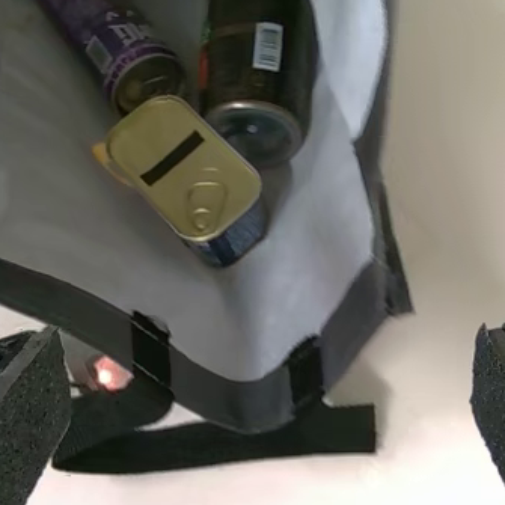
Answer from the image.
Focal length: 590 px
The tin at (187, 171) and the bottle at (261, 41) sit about 8.9 centimeters from each other.
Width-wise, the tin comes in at 5.6 centimeters.
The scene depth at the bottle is 34.7 centimeters.
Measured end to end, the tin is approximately 11.0 centimeters.
